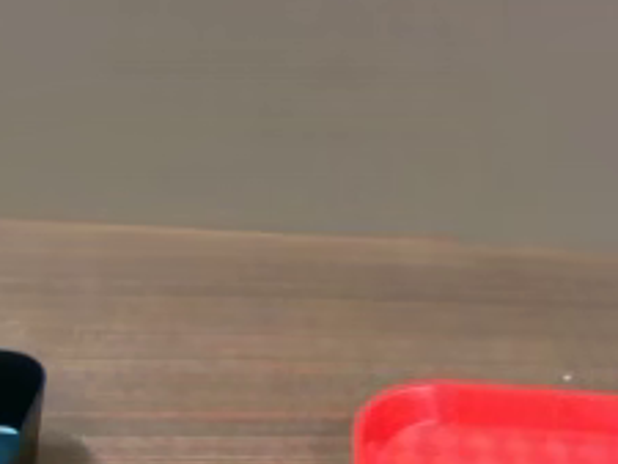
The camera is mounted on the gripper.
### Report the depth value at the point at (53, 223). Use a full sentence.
Seen from the camera, the point at (53, 223) lies at a depth of 0.606 meters.

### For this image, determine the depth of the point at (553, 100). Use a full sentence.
From the lens, the point at (553, 100) is about 0.592 meters away.

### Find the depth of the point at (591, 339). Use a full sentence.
The distance between the camera and the point at (591, 339) comes out to 0.510 meters.

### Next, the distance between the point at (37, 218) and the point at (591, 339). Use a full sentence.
The Euclidean distance from the point at (37, 218) to the point at (591, 339) measures 0.370 meters.

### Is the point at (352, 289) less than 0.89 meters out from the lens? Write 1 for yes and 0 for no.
1

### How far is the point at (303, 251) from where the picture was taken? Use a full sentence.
The point at (303, 251) appears at a camera distance of 0.595 meters.

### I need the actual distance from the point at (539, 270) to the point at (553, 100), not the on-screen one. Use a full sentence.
Going straight from the point at (539, 270) to the point at (553, 100) covers 0.110 meters.

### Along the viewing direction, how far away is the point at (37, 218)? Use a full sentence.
The z-distance from the camera to the point at (37, 218) is 0.613 meters.

